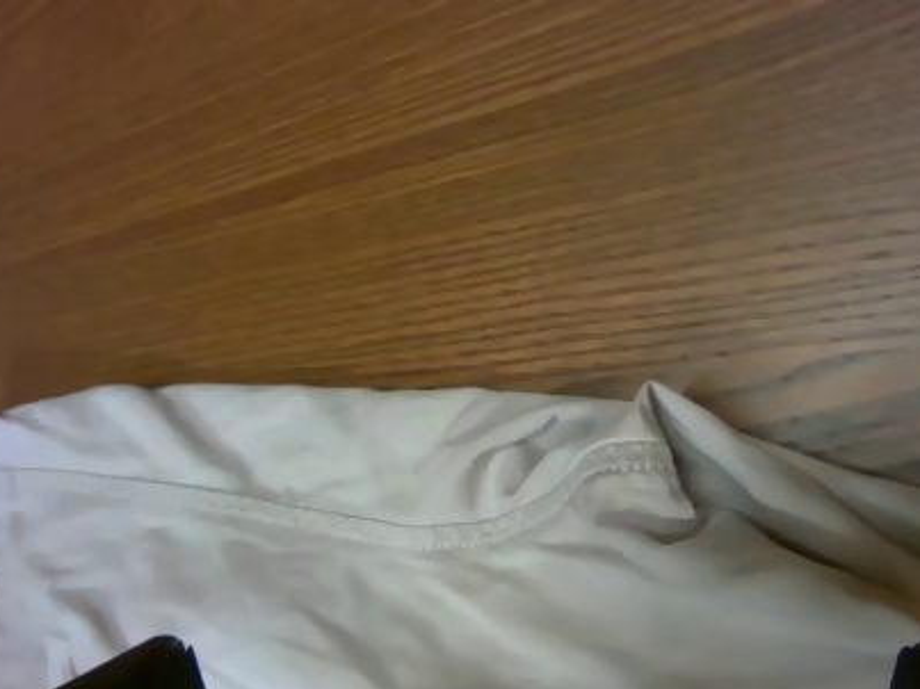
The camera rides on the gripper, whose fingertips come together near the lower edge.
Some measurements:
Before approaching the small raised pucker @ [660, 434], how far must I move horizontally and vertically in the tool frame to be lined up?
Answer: It's 0.032 m to the right and 0.020 m down in the gripper's frame.
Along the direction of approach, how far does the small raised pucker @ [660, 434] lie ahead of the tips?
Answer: 0.111 m or so.
